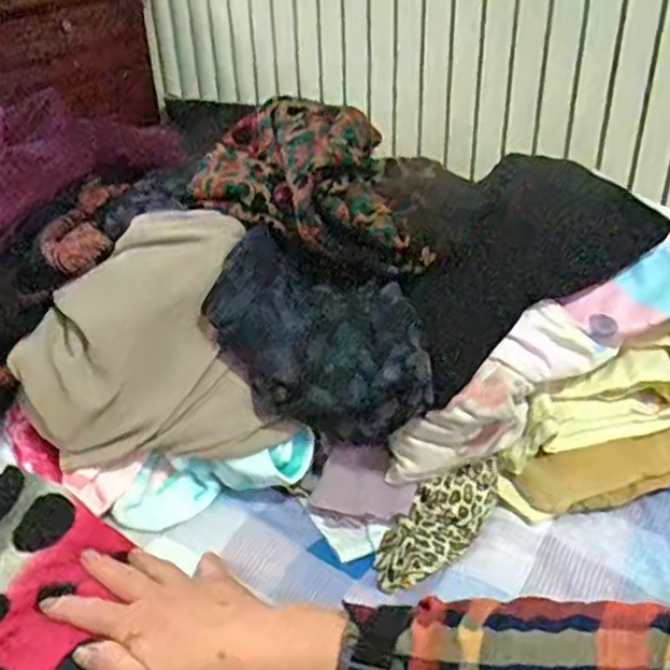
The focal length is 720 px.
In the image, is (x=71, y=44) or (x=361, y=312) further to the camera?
(x=71, y=44)

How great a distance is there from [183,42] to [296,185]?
1154mm

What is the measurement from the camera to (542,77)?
101.1cm

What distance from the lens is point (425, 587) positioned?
1.682 ft

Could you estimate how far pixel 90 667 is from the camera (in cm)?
43.1

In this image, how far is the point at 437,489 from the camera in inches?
21.75

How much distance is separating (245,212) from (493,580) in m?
0.345

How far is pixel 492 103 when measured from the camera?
120.1cm

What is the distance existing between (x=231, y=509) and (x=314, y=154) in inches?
11.41

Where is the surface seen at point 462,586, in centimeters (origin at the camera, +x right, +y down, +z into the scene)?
(9.0, 17.8, 51.1)

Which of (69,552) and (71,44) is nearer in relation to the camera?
(69,552)

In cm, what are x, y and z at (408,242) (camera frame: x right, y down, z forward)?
(5.8, -7.4, 57.7)

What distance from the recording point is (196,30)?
1.525m

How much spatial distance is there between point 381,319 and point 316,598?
209 mm

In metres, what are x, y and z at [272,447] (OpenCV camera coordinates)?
(-0.049, 0.088, 0.562)

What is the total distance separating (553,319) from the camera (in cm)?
54.8

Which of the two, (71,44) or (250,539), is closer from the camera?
(250,539)

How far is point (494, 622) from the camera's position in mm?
371

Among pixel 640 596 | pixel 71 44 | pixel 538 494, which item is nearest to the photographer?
pixel 640 596

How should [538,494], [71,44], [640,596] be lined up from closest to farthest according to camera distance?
[640,596]
[538,494]
[71,44]

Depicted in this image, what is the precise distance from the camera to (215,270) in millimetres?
563

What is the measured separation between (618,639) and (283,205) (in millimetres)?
409

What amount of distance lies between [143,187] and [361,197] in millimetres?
206
